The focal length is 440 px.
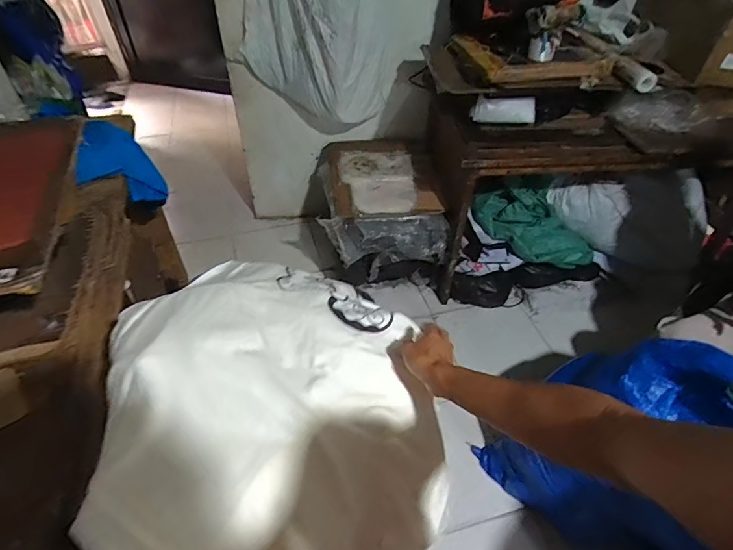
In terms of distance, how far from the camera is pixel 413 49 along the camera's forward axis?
6.760ft

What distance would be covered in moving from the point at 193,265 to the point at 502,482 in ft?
6.099

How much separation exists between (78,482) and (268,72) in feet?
5.924

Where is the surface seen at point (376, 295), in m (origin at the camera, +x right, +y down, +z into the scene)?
(0.051, 0.099, 2.150)

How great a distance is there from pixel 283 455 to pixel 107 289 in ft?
2.116

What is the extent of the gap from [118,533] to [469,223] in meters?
1.641

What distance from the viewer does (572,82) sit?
1.468m

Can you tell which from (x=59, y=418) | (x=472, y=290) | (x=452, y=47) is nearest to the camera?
(x=59, y=418)

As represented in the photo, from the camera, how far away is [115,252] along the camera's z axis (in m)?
1.056

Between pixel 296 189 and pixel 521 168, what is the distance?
128.3 centimetres

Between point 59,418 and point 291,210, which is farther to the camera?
point 291,210

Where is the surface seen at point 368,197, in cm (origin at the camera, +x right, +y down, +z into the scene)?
(0.8, -33.0, 187.6)

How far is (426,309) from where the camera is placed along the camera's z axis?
2093 mm

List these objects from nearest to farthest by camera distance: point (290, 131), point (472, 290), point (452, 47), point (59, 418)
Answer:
point (59, 418) → point (452, 47) → point (472, 290) → point (290, 131)

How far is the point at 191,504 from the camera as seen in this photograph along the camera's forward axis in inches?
21.20

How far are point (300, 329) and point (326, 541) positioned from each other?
29.3 centimetres

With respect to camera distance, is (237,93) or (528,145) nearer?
(528,145)

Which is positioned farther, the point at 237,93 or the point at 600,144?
the point at 237,93

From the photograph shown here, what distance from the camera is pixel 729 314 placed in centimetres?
120.6

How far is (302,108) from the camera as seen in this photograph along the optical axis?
2.044m

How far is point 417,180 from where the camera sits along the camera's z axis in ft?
6.409

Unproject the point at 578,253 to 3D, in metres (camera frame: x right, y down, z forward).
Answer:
(0.949, -0.096, 1.970)

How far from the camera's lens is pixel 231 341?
0.674 metres
